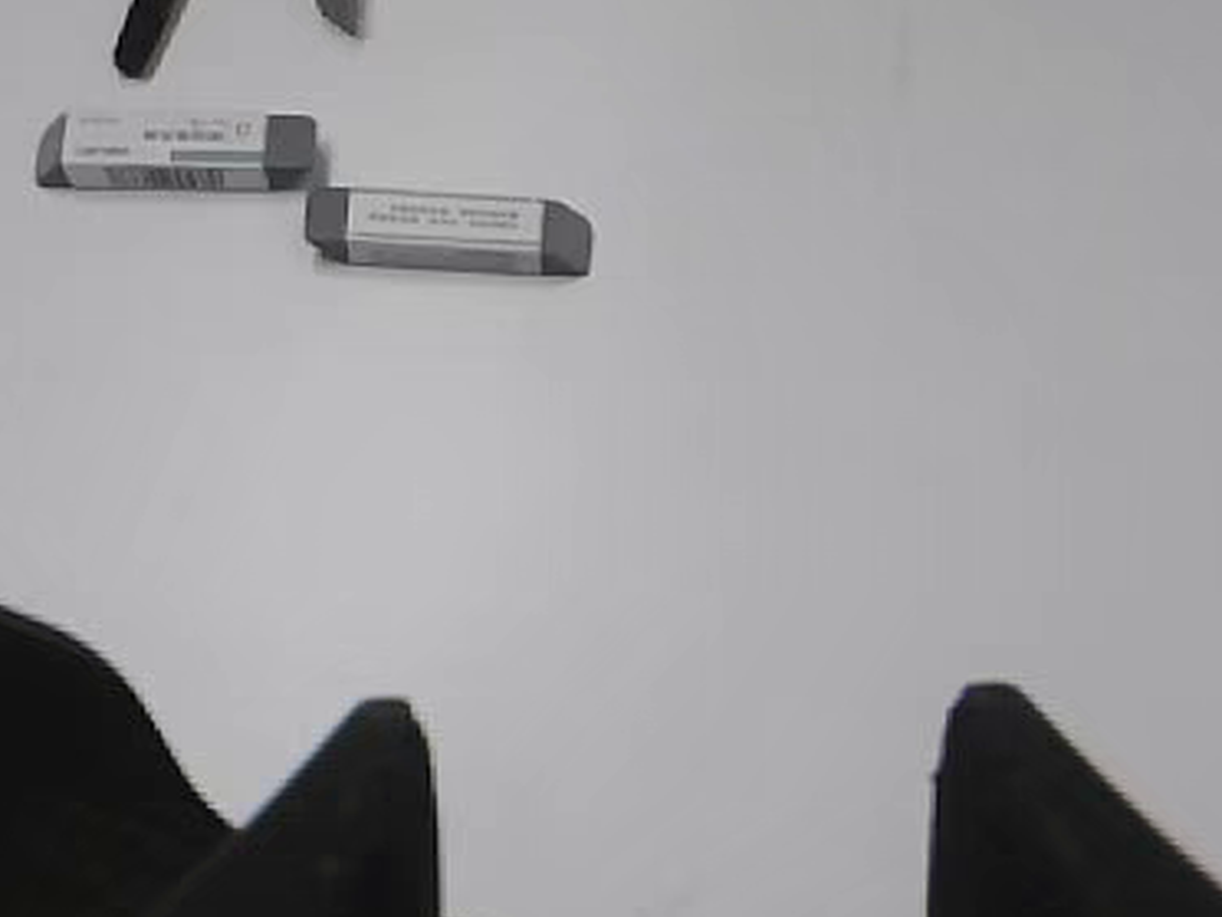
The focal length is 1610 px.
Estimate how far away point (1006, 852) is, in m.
0.100
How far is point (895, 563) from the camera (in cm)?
34.7
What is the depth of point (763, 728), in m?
0.330
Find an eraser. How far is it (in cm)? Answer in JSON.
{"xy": [402, 228], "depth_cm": 36.4}
